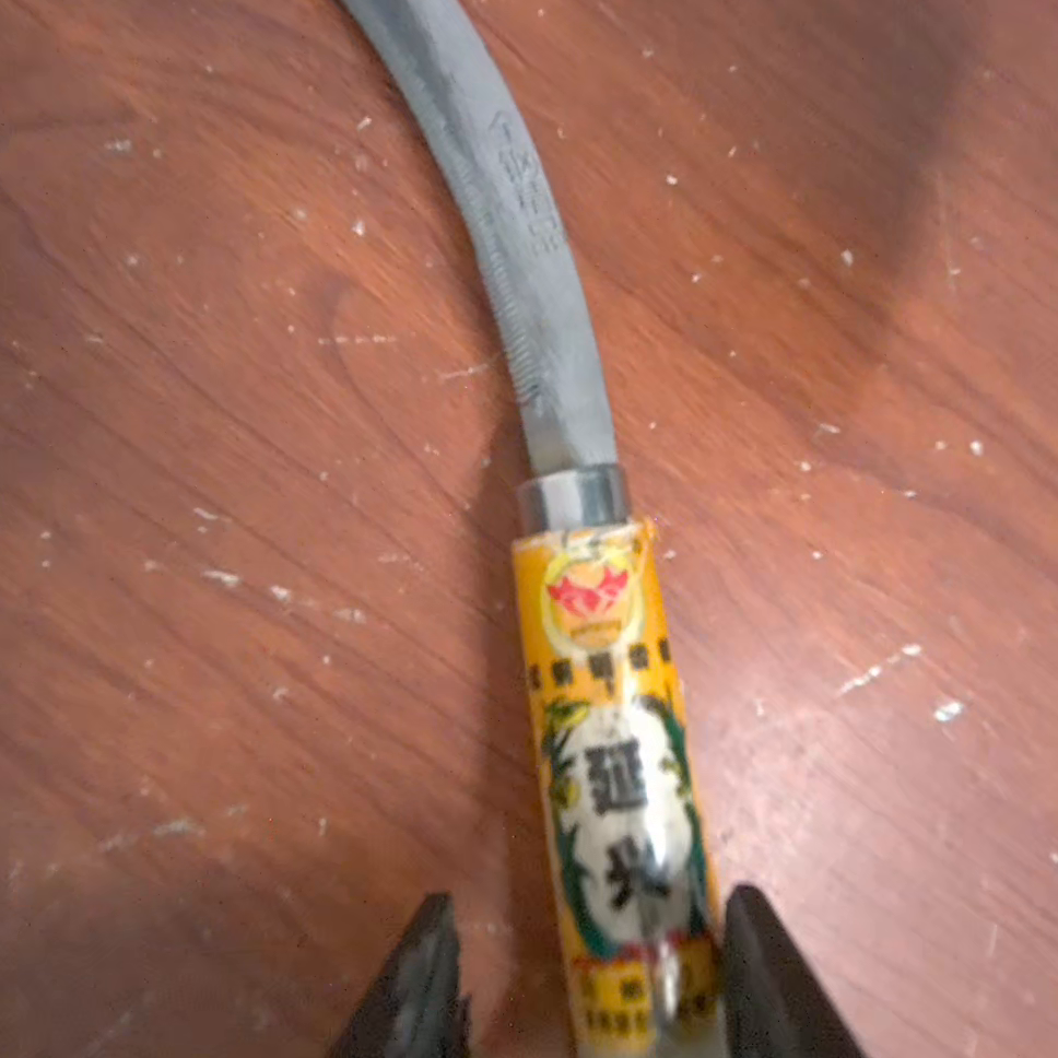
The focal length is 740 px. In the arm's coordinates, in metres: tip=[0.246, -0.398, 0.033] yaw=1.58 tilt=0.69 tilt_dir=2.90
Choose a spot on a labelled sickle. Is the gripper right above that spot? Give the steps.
Labelled sickle: at (612, 786)
Going straight down, the gripper lands at: (596, 914)
Offset right in the image ≈ 0.001 m
Offset up in the image ≈ 0.015 m
Image right, in the arm's axes = (cos(yaw), sin(yaw)) = (cos(1.58), sin(1.58)) = (-0.009, 1.000)
Image up, in the arm's axes = (-sin(yaw), cos(yaw)) = (-1.000, -0.009)
Move = offset right × image right + offset up × image up = 0.001 × (-0.009, 1.000) + 0.015 × (-1.000, -0.009) = (-0.015, 0.001) m
New position = tip + move = (0.246, -0.398) + (-0.015, 0.001) = (0.231, -0.397) m
Distance to move = √((-0.015)² + 0.001²) = 0.015 m
Lined up (within 0.02 m)? 0.015 < 0.02, so yes
